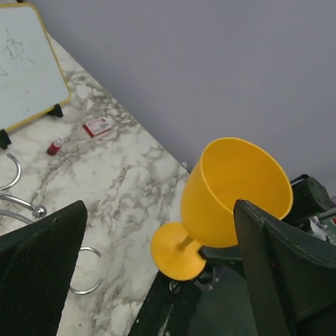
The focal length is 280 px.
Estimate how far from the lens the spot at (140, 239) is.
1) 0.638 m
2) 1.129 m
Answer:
1
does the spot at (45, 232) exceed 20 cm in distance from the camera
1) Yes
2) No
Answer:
2
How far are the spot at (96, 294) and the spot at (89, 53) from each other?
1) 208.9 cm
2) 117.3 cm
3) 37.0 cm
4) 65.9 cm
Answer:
4
